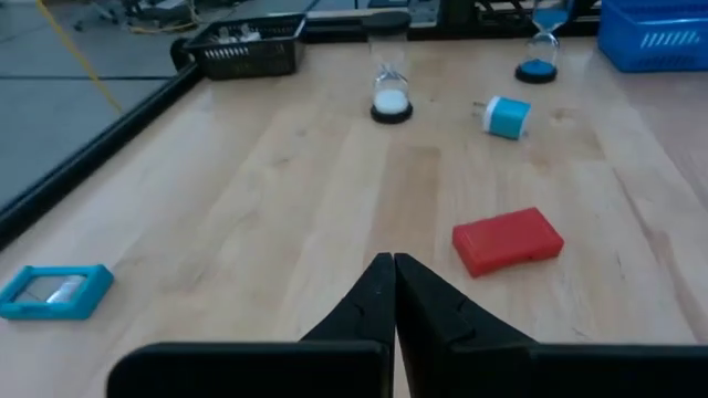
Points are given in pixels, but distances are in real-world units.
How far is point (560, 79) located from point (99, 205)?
19.80 inches

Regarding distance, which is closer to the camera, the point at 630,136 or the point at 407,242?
the point at 407,242

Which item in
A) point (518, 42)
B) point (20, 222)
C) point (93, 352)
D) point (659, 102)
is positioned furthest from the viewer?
point (518, 42)

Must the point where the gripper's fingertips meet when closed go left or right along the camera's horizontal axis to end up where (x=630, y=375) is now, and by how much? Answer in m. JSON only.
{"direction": "right", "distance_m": 0.017}

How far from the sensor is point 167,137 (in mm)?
405

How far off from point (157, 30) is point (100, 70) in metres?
0.804

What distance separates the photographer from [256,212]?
0.298 m

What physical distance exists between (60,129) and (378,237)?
283.1 centimetres

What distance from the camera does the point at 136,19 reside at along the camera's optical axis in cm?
357.0

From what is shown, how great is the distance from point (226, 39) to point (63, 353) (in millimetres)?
453

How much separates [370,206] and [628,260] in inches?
7.03

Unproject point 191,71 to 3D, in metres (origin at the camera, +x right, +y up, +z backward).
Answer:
(-0.231, 0.184, -0.499)

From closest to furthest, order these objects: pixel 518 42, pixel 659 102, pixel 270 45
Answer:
pixel 659 102, pixel 270 45, pixel 518 42

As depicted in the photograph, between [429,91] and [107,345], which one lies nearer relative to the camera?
[107,345]

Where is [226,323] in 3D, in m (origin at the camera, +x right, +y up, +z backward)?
(-0.082, -0.076, -0.224)

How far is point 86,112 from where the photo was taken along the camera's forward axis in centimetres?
243.8

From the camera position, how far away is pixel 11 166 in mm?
2005

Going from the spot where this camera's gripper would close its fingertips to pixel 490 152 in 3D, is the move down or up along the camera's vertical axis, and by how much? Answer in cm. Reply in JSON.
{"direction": "up", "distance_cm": 6.5}

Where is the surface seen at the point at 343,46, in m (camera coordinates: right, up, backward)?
(-0.021, 0.241, -0.552)

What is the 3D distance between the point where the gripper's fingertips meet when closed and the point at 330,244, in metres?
0.157

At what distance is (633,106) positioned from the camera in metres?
0.355

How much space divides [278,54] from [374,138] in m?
0.206

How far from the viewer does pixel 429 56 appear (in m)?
0.492

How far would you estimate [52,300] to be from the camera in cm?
23.5

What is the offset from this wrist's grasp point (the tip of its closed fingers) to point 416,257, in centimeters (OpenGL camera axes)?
(3.1, -1.8, -13.8)

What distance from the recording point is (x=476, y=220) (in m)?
0.267

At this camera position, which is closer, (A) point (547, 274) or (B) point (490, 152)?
(A) point (547, 274)
